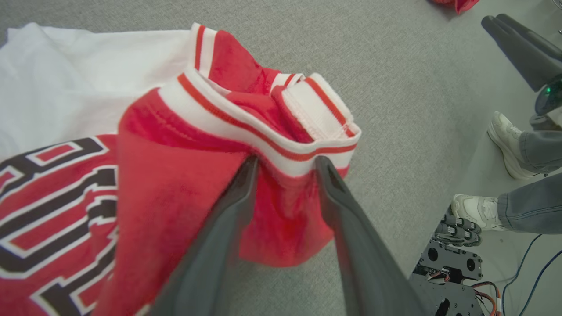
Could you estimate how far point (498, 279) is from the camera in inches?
24.82

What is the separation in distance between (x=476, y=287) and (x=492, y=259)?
297 millimetres

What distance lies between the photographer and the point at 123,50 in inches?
5.44

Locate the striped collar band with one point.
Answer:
(281, 149)

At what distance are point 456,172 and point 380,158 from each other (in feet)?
0.349

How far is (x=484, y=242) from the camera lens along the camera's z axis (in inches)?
25.67

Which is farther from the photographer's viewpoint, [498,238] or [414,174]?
[498,238]

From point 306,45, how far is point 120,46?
14.3 centimetres

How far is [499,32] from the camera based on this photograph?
19.5 cm

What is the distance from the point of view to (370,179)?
17.3 centimetres

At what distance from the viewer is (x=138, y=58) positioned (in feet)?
0.463

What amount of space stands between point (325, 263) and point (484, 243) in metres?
0.819

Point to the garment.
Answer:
(176, 175)

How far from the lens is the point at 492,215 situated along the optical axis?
1.939ft

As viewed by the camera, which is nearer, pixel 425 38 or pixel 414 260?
pixel 414 260

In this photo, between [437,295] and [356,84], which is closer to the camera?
[356,84]

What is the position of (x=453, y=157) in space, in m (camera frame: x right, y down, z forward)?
(0.180, 0.005, 0.222)

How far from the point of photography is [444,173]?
8.32 inches

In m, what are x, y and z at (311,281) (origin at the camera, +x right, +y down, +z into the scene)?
(0.020, 0.086, 0.143)
